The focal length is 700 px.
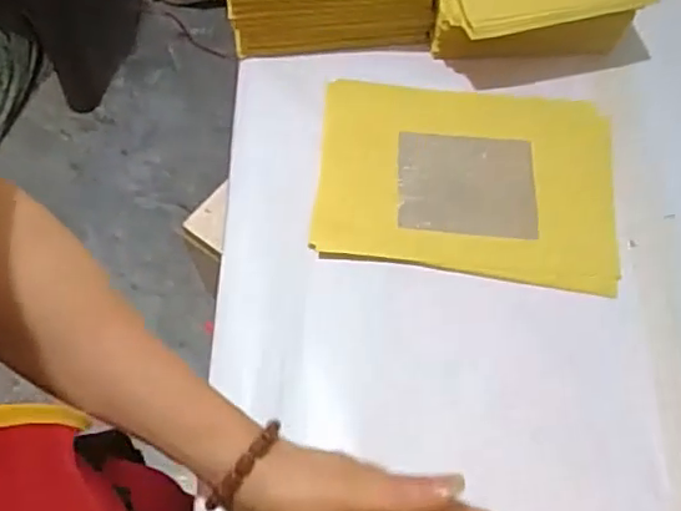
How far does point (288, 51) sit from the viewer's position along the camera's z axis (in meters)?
0.597

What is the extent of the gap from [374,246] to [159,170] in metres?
1.209

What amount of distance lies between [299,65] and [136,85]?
1.275 meters

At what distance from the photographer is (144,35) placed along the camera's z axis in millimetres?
1960

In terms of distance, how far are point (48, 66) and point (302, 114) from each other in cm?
132.6

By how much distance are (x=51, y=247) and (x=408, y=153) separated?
0.306m

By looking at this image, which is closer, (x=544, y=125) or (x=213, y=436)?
(x=213, y=436)

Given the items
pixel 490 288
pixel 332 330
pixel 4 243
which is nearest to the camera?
pixel 4 243

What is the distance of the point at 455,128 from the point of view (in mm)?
565

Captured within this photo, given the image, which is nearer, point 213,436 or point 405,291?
point 213,436

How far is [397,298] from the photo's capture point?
542 millimetres

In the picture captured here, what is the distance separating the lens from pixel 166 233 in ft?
5.228

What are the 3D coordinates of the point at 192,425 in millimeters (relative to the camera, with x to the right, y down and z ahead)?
(-70, 81, 332)

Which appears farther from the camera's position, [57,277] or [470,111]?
[470,111]

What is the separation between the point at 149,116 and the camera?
1.709 metres

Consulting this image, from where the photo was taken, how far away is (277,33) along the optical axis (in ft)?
1.902

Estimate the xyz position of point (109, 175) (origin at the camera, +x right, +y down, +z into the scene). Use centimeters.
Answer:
(-53.7, -18.7, 162.0)

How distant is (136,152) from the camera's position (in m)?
1.648

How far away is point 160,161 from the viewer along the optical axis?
162.1cm

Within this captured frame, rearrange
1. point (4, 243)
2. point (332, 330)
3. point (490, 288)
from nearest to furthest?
point (4, 243), point (490, 288), point (332, 330)

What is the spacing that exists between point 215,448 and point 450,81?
0.392 meters

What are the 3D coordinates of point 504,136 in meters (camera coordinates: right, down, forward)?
(0.132, -0.096, 0.560)

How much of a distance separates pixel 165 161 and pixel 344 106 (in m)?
1.133
